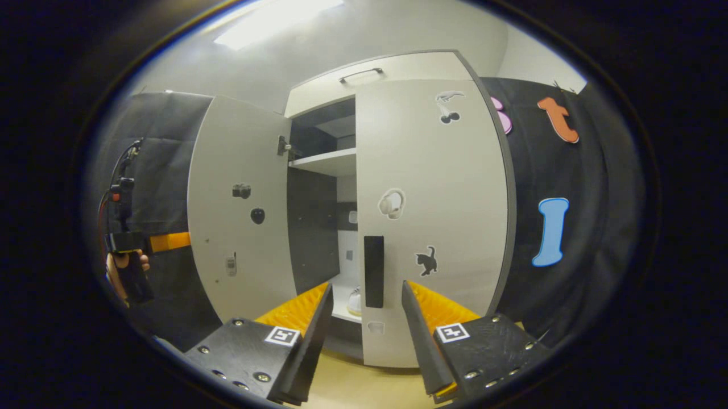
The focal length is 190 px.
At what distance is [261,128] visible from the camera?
1.157 ft

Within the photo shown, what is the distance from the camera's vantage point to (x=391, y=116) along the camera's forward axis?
26.4 cm

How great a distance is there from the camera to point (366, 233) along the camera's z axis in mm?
279

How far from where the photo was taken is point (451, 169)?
24.4cm

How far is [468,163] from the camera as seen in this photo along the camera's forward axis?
236 millimetres

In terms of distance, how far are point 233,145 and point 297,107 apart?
0.754 feet

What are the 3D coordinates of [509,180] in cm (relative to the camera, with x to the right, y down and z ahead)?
(22.3, -5.1, 21.8)

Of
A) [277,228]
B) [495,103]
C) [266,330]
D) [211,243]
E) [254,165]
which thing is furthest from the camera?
[495,103]

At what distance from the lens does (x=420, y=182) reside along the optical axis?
25.7cm

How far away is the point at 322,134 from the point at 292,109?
0.173 metres

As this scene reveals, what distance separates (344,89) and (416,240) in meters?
0.414

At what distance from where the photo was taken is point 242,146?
31.2 cm

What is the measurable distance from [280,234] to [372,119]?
1.219ft

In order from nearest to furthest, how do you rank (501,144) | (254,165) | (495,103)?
(501,144)
(254,165)
(495,103)

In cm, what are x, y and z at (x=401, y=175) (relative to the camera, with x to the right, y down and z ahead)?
(5.3, -5.7, 26.4)

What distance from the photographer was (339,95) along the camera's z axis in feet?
1.189

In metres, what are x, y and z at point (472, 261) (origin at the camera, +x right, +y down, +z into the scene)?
(0.165, 0.091, 0.236)

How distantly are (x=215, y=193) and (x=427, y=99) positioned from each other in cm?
43.4

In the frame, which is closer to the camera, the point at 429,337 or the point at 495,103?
the point at 429,337

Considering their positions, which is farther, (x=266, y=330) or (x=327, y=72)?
(x=327, y=72)

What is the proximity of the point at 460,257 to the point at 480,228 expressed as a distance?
0.059m

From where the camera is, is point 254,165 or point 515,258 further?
point 515,258

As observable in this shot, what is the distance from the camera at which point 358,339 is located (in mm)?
477
